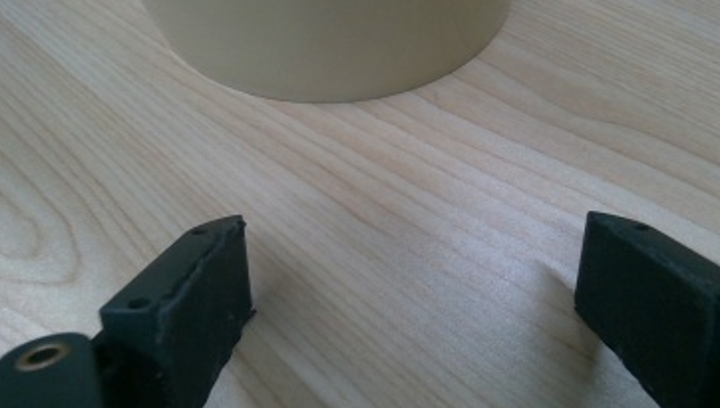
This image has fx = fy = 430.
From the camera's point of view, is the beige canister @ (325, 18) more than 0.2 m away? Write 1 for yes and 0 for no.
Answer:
0
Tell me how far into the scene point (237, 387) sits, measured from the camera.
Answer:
around 0.094 m
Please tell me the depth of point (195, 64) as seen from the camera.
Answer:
around 0.139 m
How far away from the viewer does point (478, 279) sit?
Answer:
around 0.104 m
